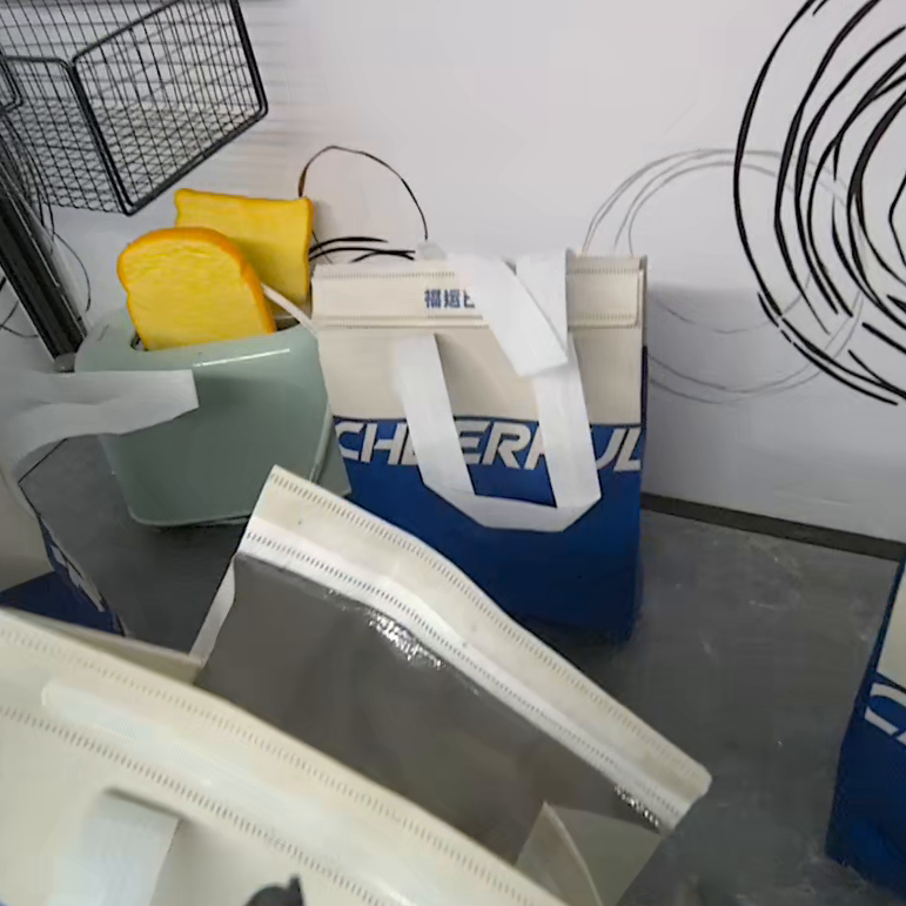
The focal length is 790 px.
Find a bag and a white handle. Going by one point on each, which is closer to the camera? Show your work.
Bag: pixel (483, 364), depth ≈ 44.5 cm
White handle: pixel (523, 301), depth ≈ 39.5 cm
Comparison: 39.5 < 44.5
Answer: white handle
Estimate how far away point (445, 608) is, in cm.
28.3
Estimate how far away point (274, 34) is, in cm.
59.6
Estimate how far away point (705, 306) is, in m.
0.59
